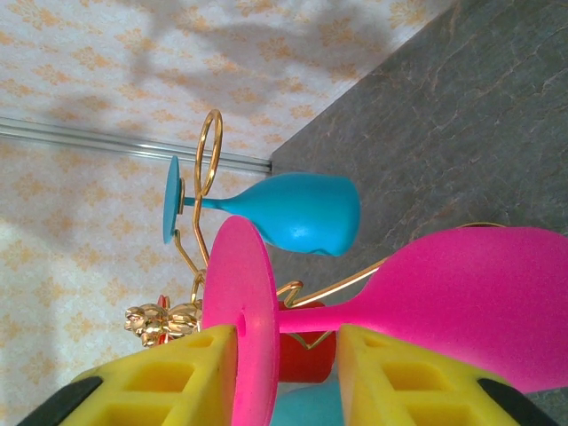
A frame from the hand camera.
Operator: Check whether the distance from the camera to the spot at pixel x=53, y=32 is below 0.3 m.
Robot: Nope.
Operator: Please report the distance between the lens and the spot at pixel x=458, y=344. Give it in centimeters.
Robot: Approx. 13.4 cm.
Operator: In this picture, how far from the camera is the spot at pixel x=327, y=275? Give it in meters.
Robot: Approx. 0.624 m.
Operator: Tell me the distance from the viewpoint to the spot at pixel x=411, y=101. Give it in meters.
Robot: Approx. 0.473 m.
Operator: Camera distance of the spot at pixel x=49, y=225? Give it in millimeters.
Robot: Approx. 719 mm.
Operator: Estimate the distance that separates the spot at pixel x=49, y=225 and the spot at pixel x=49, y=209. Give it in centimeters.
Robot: Approx. 3.6 cm.
